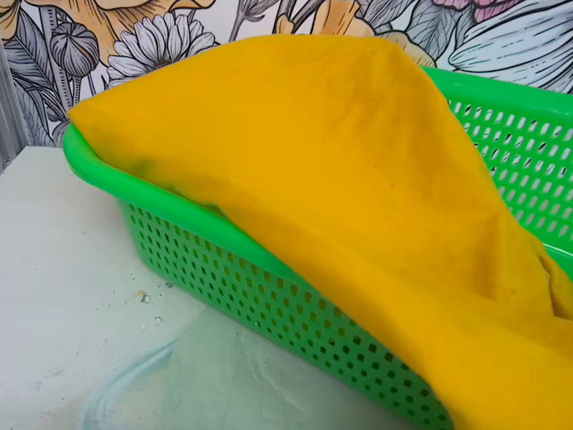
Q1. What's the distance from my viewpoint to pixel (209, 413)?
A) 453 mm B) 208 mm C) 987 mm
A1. B

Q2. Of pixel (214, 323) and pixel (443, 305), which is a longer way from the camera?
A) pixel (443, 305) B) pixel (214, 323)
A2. B

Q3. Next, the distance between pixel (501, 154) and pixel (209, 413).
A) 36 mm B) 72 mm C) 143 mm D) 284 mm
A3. D

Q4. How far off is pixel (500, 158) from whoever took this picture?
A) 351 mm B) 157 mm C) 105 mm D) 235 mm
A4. A

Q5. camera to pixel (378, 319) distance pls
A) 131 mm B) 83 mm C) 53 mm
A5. A

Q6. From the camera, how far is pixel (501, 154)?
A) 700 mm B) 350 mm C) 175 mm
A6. B

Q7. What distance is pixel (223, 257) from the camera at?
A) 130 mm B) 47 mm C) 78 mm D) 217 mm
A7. D

